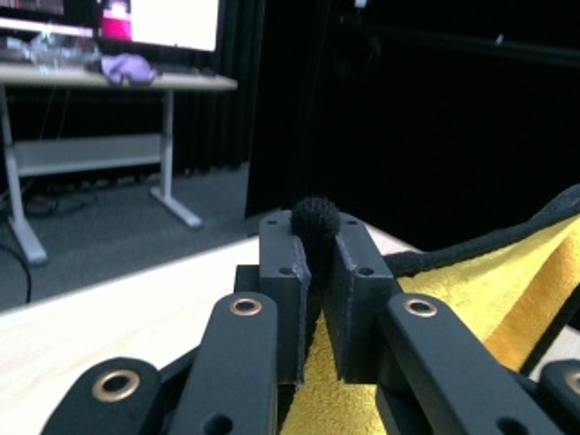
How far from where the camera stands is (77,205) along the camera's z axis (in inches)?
85.06

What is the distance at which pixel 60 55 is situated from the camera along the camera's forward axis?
1741 mm

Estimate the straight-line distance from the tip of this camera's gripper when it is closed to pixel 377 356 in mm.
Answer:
44

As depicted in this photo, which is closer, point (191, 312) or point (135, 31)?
point (191, 312)

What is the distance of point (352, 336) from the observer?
7.9 centimetres

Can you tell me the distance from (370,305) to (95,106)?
2.477m

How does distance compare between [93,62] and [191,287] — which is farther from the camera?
[93,62]

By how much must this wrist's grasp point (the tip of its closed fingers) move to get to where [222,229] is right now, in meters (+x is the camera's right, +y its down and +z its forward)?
(-0.387, 0.059, 2.076)

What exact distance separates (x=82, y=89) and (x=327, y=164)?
1449mm

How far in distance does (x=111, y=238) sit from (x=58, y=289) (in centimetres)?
44.1

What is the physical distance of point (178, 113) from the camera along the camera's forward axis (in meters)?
2.631

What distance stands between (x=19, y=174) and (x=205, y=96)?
1333mm

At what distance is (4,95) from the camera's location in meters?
1.553

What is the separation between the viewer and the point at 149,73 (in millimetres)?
1826

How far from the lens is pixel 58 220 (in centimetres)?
199.5

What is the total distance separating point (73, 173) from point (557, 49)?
239.0cm

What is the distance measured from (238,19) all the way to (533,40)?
2056 mm

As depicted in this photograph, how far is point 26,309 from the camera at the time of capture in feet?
1.419

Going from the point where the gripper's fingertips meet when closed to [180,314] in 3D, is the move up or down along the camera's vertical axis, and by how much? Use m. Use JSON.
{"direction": "down", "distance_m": 0.109}

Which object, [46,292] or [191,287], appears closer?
[191,287]

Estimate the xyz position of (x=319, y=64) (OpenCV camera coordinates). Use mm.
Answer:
(116, -601, 1548)

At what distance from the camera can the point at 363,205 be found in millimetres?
1586

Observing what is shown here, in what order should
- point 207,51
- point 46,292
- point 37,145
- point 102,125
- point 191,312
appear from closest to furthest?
point 191,312 → point 46,292 → point 37,145 → point 102,125 → point 207,51

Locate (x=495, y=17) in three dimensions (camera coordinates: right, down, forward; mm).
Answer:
(596, -581, 1159)

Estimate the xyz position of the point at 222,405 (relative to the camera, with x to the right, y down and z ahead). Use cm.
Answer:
(-0.8, 2.3, 4.8)

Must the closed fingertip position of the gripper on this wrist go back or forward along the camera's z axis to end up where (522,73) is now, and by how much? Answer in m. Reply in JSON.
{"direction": "forward", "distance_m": 1.007}

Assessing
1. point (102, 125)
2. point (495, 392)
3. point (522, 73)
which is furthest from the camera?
point (102, 125)
